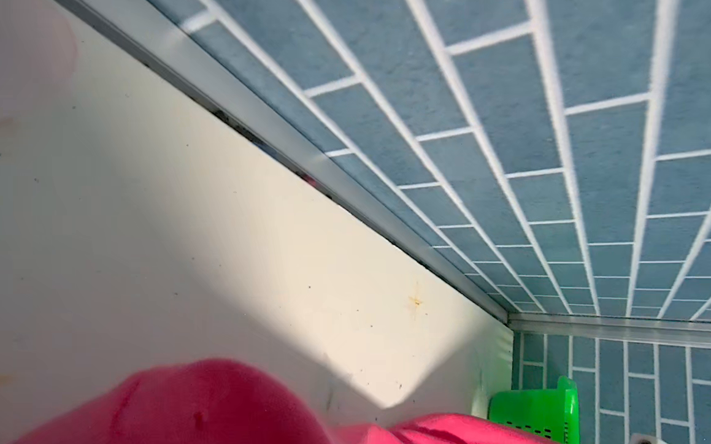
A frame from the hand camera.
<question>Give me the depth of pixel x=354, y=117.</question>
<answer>25.7 centimeters</answer>
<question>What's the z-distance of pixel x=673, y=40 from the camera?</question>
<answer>18.2 centimeters</answer>
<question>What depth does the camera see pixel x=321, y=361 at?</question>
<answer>25.5 centimeters</answer>
